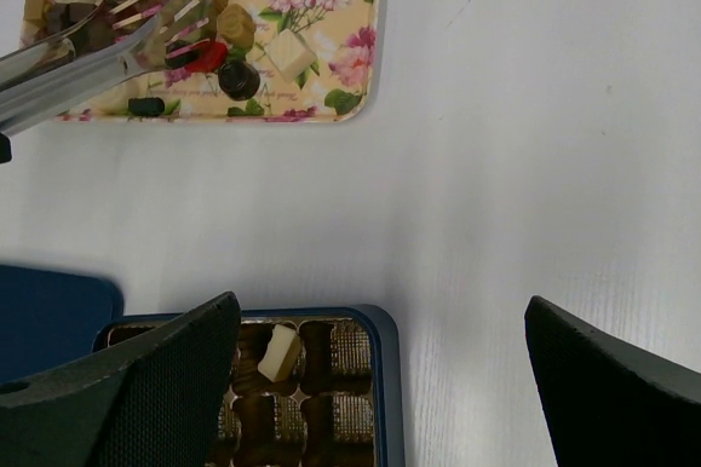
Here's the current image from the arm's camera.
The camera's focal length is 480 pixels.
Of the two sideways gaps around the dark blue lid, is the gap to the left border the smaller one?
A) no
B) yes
B) yes
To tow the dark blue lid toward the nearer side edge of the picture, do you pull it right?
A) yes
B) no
B) no
